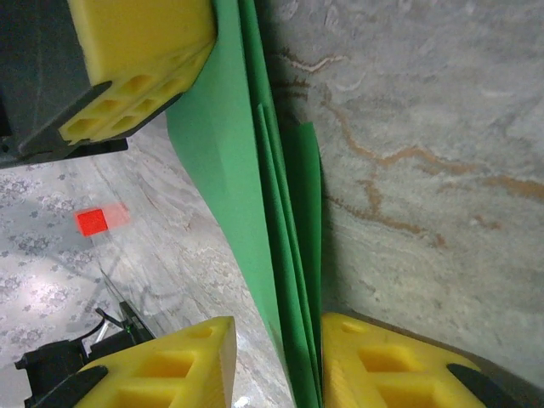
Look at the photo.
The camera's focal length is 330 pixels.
> How far is the small red block near (93, 221) from the end effector fingertips?
A: 16.2 inches B: 33.1 inches
A
> Please give the horizontal and the vertical move that line up the jaws with the folded layers near (229, 170).
A: 0.6 inches left and 1.4 inches down B: 0.6 inches left and 1.4 inches up
B
> How far in the gripper's pointing direction does the folded layers near (229, 170) lie beyond the fingertips?
A: 2.1 inches B: 1.3 inches
B
